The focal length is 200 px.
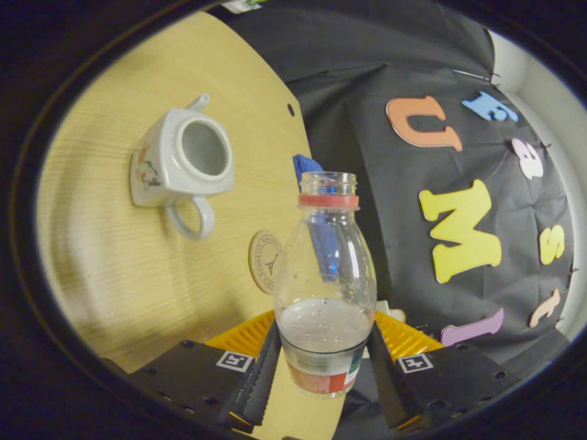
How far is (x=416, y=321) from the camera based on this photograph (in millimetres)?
500

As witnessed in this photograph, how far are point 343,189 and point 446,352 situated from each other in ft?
0.362

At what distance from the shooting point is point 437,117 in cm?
57.2

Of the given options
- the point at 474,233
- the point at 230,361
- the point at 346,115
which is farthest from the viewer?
the point at 346,115

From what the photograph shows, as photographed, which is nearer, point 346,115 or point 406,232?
point 406,232

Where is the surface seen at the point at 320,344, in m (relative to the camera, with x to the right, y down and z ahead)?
(0.011, 0.080, 0.089)

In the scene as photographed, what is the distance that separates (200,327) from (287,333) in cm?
9.1

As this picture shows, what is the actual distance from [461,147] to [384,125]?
1.153 ft

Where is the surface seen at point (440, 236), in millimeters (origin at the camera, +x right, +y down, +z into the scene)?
(490, 61, 526)

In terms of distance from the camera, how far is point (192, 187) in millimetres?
102

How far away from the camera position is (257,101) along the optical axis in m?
0.388

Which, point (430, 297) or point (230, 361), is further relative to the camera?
point (430, 297)

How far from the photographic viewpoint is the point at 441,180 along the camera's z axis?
0.554 metres

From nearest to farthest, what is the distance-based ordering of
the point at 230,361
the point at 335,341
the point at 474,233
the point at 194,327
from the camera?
the point at 230,361, the point at 335,341, the point at 194,327, the point at 474,233

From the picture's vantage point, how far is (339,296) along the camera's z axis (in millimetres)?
91

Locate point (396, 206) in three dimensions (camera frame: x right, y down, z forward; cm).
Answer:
(34.5, -5.3, 59.8)

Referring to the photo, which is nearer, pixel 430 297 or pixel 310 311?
pixel 310 311

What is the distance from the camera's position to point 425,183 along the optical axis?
573 mm

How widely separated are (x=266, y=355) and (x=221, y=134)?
0.165 meters

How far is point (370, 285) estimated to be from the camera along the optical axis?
9.6cm

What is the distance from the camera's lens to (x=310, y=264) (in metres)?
0.096

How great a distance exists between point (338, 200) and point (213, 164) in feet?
0.315
